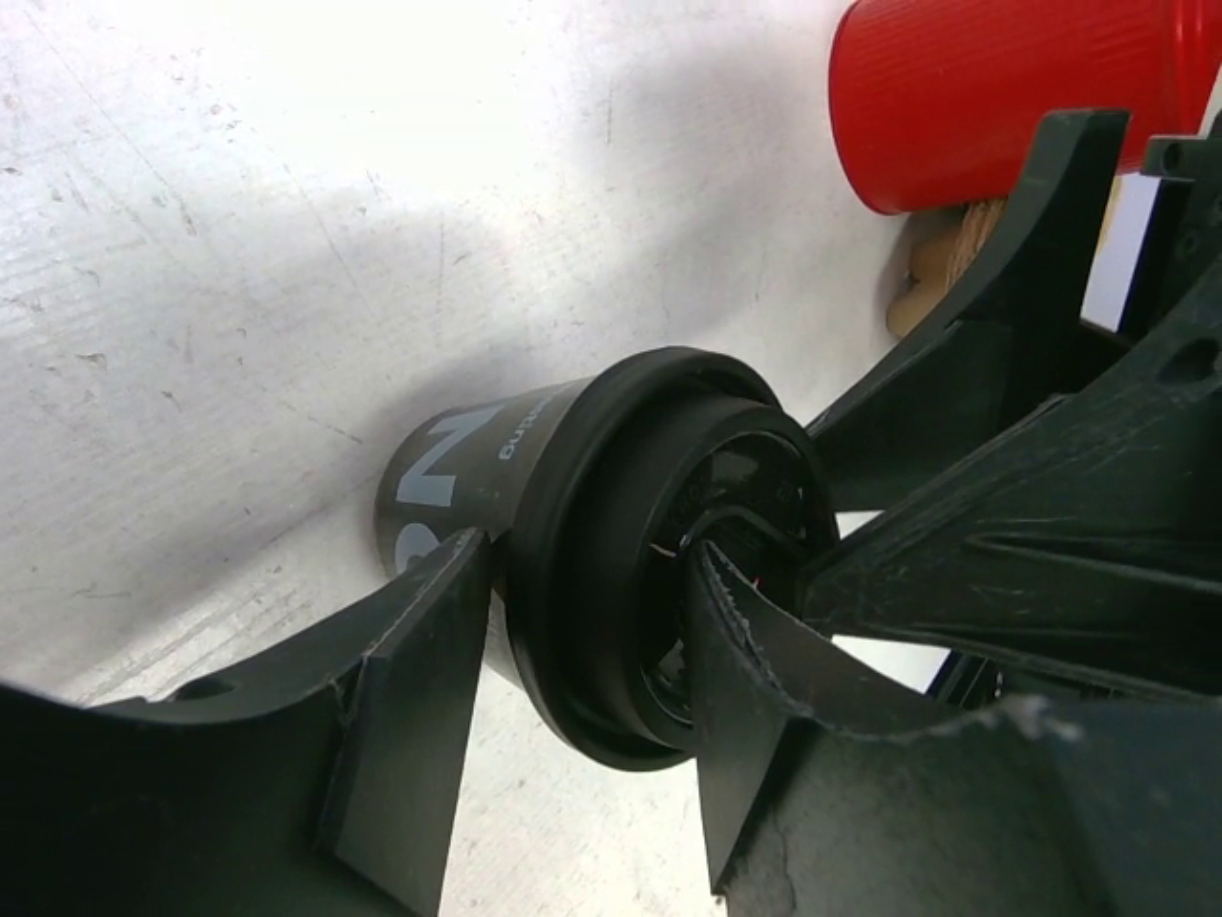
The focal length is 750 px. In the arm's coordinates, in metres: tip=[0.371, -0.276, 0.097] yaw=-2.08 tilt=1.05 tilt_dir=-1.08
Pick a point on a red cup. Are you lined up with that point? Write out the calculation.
Red cup: pixel (944, 86)
Spot straight below the gripper: (581, 553)
Offset right in the image: about 0.228 m
Offset up in the image: about 0.168 m
Image right, in the arm's axes = (cos(yaw), sin(yaw)) = (cos(-2.08), sin(-2.08)) = (-0.487, -0.873)
Image up, in the arm's axes = (-sin(yaw), cos(yaw)) = (0.873, -0.487)
Move = offset right * image right + offset up * image up = 0.228 * (-0.487, -0.873) + 0.168 * (0.873, -0.487) = (0.036, -0.281) m
Target = tip + move = (0.371, -0.276) + (0.036, -0.281) = (0.407, -0.557) m
Length of the move = sqrt(0.036^2 + (-0.281)^2) = 0.283 m
Lined up (within 0.02 m)? 0.283 >= 0.02, so no
